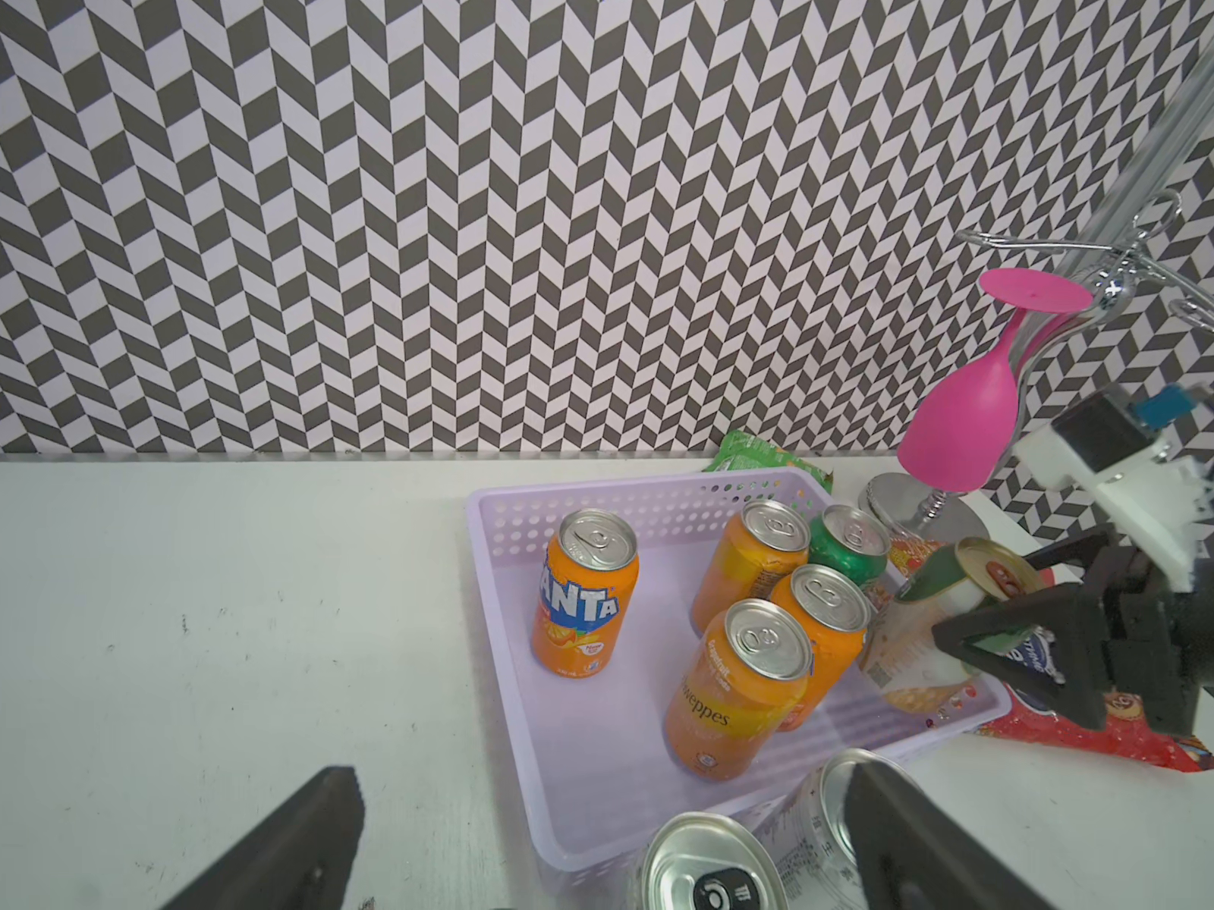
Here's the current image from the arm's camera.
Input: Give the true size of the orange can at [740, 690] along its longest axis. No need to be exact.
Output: roughly 122 mm
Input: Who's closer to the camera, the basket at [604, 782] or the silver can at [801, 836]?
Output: the silver can
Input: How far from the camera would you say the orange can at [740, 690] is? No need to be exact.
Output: roughly 299 mm
